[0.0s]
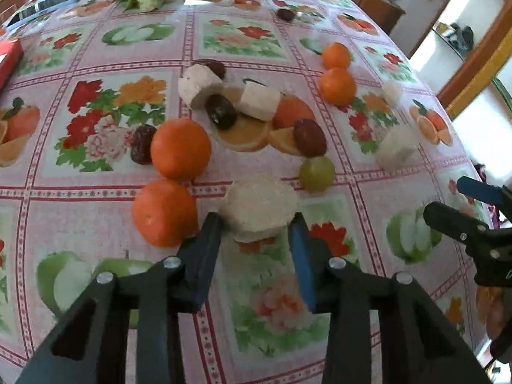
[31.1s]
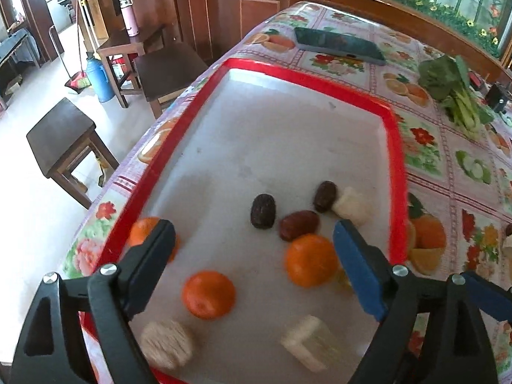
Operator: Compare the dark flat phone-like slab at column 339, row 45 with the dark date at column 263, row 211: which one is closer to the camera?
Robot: The dark date
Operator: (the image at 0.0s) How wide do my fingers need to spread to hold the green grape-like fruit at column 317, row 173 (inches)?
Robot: Around 1.0 in
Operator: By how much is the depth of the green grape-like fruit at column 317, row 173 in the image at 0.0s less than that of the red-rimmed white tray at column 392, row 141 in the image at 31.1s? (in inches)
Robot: 2.6 in
